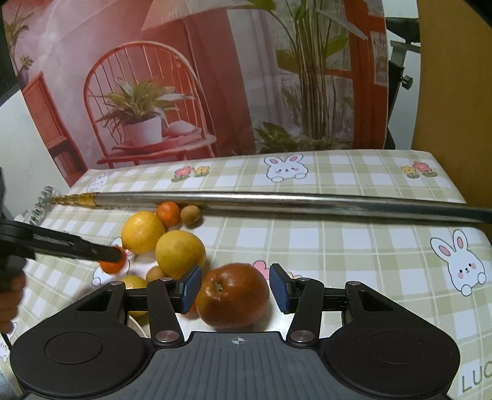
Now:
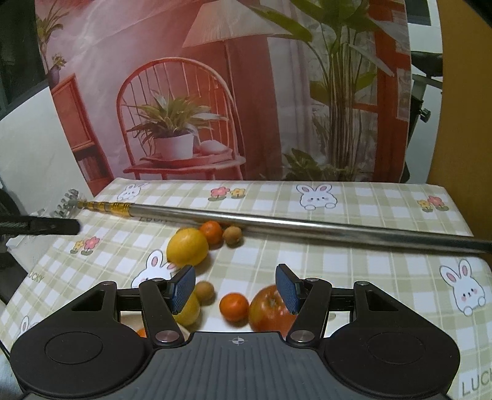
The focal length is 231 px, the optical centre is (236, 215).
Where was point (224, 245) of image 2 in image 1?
[183, 226]
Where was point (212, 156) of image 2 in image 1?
[182, 137]
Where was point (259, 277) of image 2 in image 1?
[217, 259]
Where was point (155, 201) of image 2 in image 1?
[120, 188]
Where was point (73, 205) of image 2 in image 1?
[47, 202]
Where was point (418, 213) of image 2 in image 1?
[401, 179]
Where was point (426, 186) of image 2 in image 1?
[410, 152]
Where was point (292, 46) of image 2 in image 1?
[255, 16]
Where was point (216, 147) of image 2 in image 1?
[185, 128]
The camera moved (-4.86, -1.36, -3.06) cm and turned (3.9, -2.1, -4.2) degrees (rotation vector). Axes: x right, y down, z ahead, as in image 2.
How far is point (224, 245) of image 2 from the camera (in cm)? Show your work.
In image 1: (183, 226)
Lens distortion: small
Without the rotation = (183, 226) rotated by (-3.9, 2.1, 4.2) degrees = (190, 238)
Disparity in x = 190 - 224 = -34 px
Pixels from centre = 190 - 236 = -46 px
Depth = (focal length * move right - pixels from centre * move ahead) / disparity = (231 * (-4.86) - (-46) * (-3.06)) / (-34) = (-1122.66 - 140.76) / (-34) = -1263.42 / (-34) = 37.2 cm
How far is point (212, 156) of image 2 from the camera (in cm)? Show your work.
In image 1: (182, 137)
Lens distortion: too large to triangulate
Estimated depth ≈ 70.8 cm
